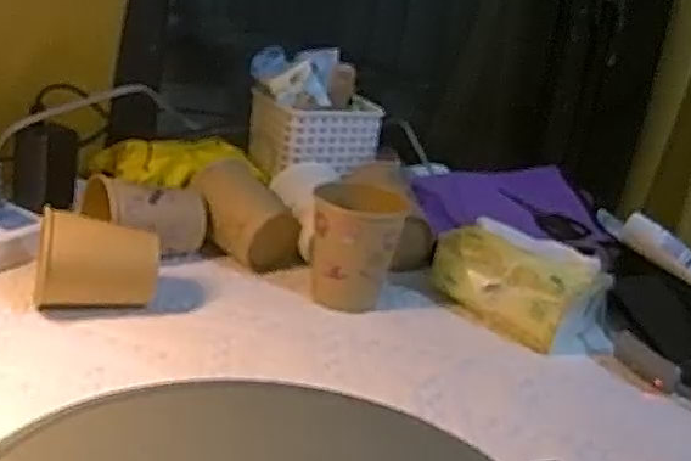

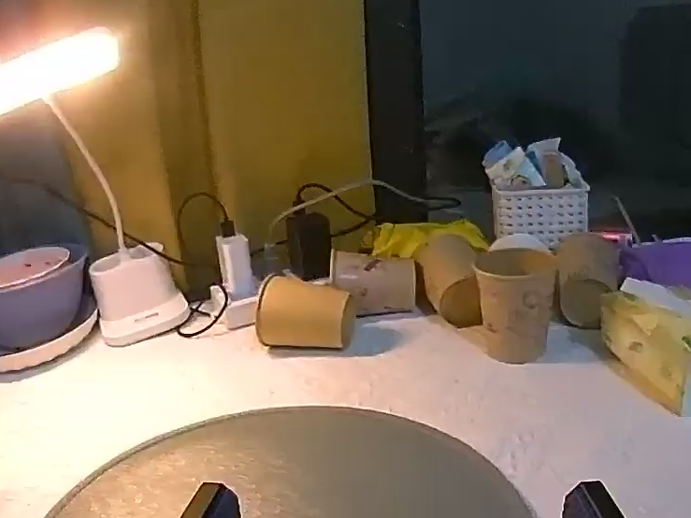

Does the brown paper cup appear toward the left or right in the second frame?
Right
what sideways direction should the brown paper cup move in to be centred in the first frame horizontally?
Right
